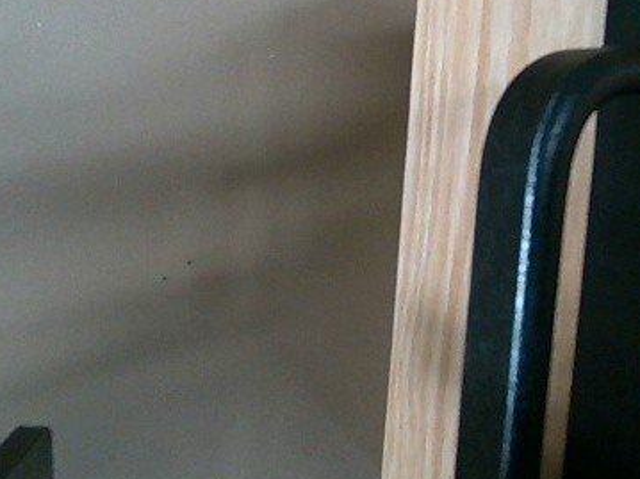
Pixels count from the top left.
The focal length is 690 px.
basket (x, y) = Not in this picture
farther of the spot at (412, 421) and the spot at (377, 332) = spot at (377, 332)
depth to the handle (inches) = 4.0
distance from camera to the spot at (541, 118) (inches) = 3.9
